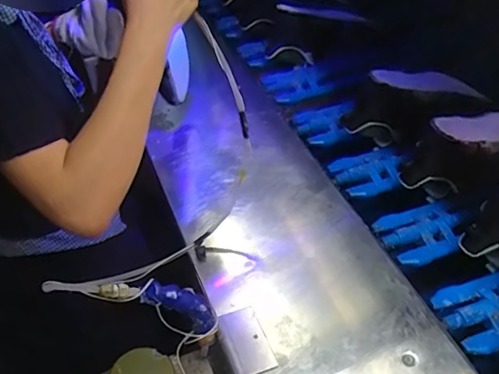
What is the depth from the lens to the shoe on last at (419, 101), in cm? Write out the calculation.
Edges: (340, 124), (458, 78)
True size across the line of sight ≈ 20.1 cm
Apparent size = sqrt((458 - 340)^2 + (124 - 78)^2) = 127 px
Focal length ≈ 490 px
Depth = focal length * true size / apparent size = 490 * 20.1 / 127 = 77.6 cm
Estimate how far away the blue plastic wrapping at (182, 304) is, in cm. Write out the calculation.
Edges: (149, 285), (215, 325)
True size across the line of sight ≈ 8.2 cm
Apparent size = sqrt((215 - 149)^2 + (325 - 285)^2) = 77 px
Depth = focal length * true size / apparent size = 490 * 8.2 / 77 = 52.2 cm
